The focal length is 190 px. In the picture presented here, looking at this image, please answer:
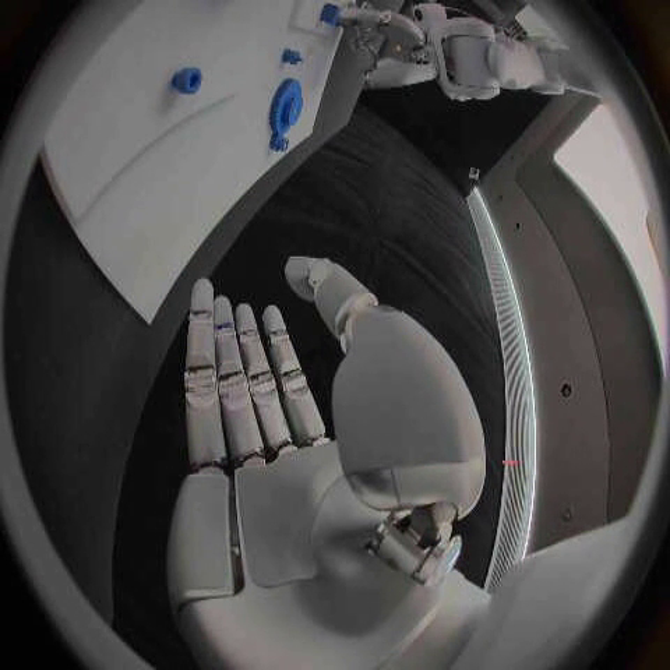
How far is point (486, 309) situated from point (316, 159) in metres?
1.65

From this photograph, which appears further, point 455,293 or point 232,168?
point 455,293

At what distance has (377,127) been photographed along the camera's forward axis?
1594 mm

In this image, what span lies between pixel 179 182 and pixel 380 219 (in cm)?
110.8

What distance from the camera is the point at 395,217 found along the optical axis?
1093mm

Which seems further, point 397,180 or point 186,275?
point 397,180

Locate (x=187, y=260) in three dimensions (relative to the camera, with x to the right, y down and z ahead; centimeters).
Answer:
(-14.8, -6.1, 15.6)

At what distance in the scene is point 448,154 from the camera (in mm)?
1894

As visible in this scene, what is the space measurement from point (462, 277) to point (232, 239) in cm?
158.9

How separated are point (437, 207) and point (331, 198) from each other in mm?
1216

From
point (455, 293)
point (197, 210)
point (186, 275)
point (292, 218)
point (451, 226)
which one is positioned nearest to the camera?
point (197, 210)

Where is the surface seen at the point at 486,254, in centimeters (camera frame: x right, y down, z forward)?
(181.8, -73.8, 165.5)

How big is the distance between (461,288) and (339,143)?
128.1 centimetres

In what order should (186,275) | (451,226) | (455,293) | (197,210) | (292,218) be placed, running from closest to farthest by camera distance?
(197,210) → (186,275) → (292,218) → (455,293) → (451,226)

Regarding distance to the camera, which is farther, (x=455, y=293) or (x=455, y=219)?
(x=455, y=219)

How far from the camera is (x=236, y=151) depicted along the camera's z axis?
14.6 cm

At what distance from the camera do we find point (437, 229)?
1.30m

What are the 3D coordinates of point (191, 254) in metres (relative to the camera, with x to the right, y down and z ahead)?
(-0.146, -0.067, 0.159)

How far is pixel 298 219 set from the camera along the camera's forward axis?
2.639 feet

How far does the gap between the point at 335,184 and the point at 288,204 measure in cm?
34.9

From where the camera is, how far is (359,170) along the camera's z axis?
1.11m

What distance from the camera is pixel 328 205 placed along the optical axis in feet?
2.95

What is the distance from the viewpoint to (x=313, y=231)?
32.09 inches
